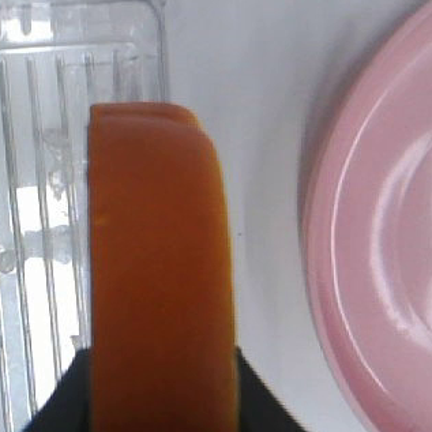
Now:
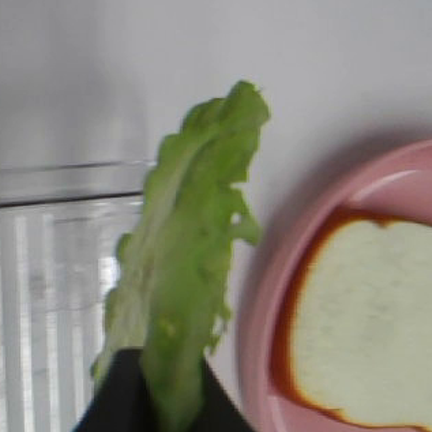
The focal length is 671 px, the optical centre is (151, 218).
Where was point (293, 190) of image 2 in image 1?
[372, 27]
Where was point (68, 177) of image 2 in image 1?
[84, 16]
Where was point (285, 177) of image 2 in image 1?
[360, 11]
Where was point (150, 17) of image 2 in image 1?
out of view
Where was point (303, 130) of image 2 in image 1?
out of view
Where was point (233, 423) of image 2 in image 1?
on the gripper
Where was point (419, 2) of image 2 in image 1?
out of view
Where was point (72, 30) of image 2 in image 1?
out of view
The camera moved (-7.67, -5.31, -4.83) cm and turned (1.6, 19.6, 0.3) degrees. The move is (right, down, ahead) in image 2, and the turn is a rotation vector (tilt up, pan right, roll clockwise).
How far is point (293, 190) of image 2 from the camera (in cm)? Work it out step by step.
In image 1: (372, 27)
Lens distortion: small
Without the rotation = (372, 27) rotated by (-1.6, -19.6, -0.3) degrees = (133, 56)
Disparity in x = 133 - 293 = -160 px
Pixels from centre = 133 - 151 = -18 px
Depth = (focal length × move right - pixels from centre × move ahead) / disparity = (671 × (-7.67) - (-18) × (-4.83)) / (-160) = (-5146.57 - 86.94) / (-160) = -5233.51 / (-160) = 32.7 cm
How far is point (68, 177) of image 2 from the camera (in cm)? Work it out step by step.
In image 1: (84, 16)
Lens distortion: small
Without the rotation = (84, 16) rotated by (-1.6, -19.6, -0.3) degrees = (-166, 18)
Disparity in x = -166 - 68 = -234 px
Pixels from centre = -166 - 151 = -317 px
Depth = (focal length × move right - pixels from centre × move ahead) / disparity = (671 × (-7.67) - (-317) × (-4.83)) / (-234) = (-5146.57 - 1531.11) / (-234) = -6677.68 / (-234) = 28.5 cm
